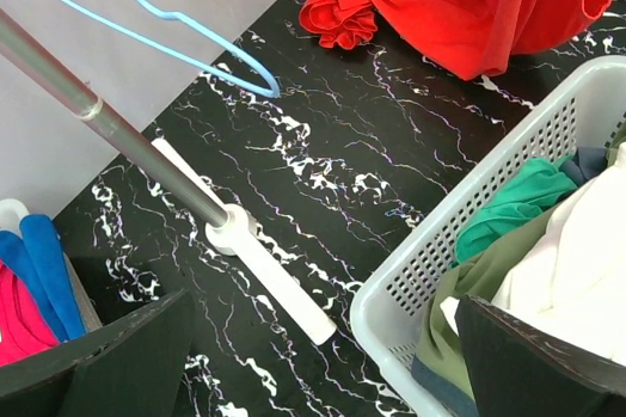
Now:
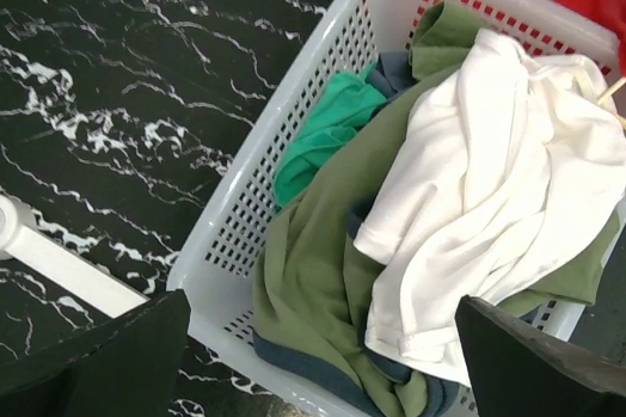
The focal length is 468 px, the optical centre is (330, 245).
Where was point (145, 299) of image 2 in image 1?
[323, 312]
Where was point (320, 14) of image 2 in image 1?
[527, 107]
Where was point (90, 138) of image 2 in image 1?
[312, 177]
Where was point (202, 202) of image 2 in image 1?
[388, 245]
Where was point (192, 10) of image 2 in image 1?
[415, 90]
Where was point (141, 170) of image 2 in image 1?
[345, 209]
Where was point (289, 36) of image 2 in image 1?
[494, 121]
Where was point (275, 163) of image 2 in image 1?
[462, 223]
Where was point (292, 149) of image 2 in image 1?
[479, 215]
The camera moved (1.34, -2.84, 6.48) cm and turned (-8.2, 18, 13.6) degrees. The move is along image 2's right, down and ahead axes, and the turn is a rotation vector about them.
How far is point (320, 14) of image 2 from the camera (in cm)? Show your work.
Same point in image 1: (527, 107)
Lens distortion: small
With the camera's turn undone = (527, 107) rotated by (8.2, -18, -13.6) degrees = (333, 17)
Shift in x = 333 - 320 = 13 px
Pixels from centre = 333 - 330 = 3 px
Depth = (focal length * move right - pixels from centre * move ahead) / shift = (468 * 1.34 - 3 * 6.48) / 13 = (627.12 - 19.44) / 13 = 607.68 / 13 = 46.7 cm
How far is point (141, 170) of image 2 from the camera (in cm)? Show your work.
Same point in image 1: (345, 209)
Lens distortion: small
With the camera's turn undone = (345, 209) rotated by (8.2, -18, -13.6) degrees = (176, 153)
Shift in x = 176 - 141 = 35 px
Pixels from centre = 176 - 330 = -154 px
Depth = (focal length * move right - pixels from centre * move ahead) / shift = (468 * 1.34 - (-154) * 6.48) / 35 = (627.12 - (-997.92)) / 35 = 1625.04 / 35 = 46.4 cm
